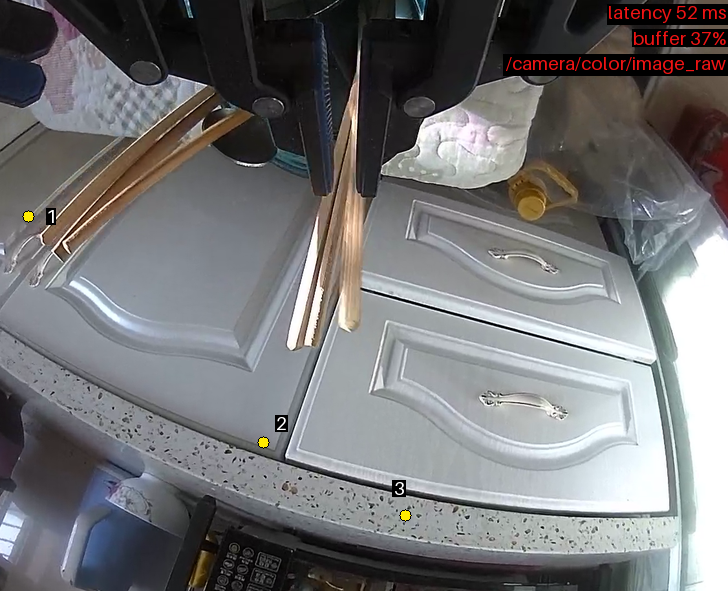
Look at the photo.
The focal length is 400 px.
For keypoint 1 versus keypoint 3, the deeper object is keypoint 1.
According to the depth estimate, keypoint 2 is 0.351 metres from the camera.
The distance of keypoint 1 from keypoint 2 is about 0.564 metres.
